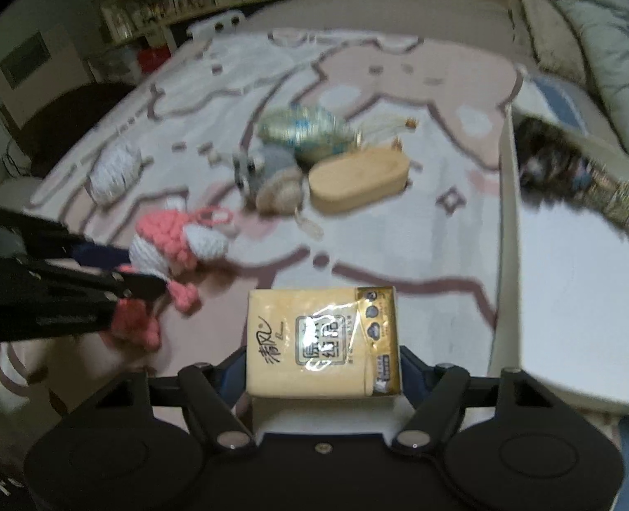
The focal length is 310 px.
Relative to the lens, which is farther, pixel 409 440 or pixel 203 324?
pixel 203 324

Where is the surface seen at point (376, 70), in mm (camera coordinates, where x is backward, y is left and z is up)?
(-388, -87, 274)

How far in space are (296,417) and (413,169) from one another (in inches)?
9.14

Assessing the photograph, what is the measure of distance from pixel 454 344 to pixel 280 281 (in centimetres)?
12.9

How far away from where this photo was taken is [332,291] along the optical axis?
132 millimetres

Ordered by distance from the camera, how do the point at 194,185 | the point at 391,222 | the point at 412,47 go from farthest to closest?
the point at 412,47 > the point at 194,185 > the point at 391,222

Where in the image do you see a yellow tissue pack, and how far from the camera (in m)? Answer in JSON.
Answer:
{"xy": [322, 340], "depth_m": 0.123}

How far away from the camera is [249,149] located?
0.308 metres

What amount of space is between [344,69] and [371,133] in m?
0.173

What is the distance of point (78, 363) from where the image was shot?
19.2cm

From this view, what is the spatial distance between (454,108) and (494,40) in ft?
1.570

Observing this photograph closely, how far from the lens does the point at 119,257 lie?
197 mm

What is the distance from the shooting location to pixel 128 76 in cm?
127.8

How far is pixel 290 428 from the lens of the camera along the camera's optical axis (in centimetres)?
16.4

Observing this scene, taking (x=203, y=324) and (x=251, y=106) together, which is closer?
(x=203, y=324)

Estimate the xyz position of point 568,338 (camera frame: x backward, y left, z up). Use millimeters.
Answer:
(-162, -186, -57)

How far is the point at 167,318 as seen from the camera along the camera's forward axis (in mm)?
210

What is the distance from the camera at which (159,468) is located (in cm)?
4.1

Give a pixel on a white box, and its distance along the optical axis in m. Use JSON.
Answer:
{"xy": [575, 286], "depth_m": 0.181}
